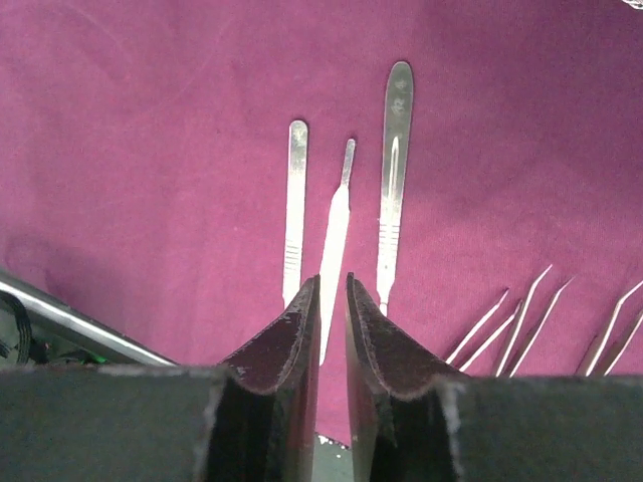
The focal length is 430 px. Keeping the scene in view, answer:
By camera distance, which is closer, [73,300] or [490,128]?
[490,128]

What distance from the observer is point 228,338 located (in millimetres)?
257

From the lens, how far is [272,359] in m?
0.082

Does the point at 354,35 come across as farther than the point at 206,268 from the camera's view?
No

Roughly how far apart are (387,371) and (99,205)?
0.760 feet

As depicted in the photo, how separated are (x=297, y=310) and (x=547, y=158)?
13.2 centimetres

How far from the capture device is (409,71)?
0.185 meters

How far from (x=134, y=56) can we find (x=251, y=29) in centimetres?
6.6

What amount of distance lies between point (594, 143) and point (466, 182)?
2.06 inches

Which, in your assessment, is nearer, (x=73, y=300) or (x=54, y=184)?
(x=54, y=184)

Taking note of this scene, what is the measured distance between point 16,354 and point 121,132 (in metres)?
0.170

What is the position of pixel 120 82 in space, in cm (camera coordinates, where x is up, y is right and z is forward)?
(8.2, -10.4, 22.7)

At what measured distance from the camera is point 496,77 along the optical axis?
6.90 inches

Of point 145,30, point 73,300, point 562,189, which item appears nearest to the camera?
point 562,189

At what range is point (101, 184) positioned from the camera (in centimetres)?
24.9

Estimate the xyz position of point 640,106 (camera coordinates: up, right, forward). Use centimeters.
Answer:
(5.3, 12.5, 16.3)

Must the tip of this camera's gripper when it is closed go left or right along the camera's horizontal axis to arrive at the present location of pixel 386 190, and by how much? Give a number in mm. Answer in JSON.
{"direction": "right", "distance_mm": 27}

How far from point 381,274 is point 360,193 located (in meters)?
0.042

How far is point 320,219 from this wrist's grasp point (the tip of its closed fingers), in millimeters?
73

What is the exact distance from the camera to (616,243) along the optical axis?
0.180 meters

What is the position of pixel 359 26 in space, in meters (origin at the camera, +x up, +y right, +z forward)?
(0.092, 0.016, 0.185)

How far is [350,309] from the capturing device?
0.115 meters

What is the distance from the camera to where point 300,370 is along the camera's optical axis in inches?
3.00

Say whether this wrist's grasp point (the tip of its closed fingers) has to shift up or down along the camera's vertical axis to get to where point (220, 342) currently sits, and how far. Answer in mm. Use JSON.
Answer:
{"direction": "down", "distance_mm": 44}

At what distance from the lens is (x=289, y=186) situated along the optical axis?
0.710ft

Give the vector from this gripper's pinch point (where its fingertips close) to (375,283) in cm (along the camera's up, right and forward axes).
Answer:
(-0.5, 2.3, 7.0)

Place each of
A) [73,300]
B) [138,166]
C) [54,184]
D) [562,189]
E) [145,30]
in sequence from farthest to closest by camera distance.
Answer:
[73,300] → [54,184] → [138,166] → [145,30] → [562,189]
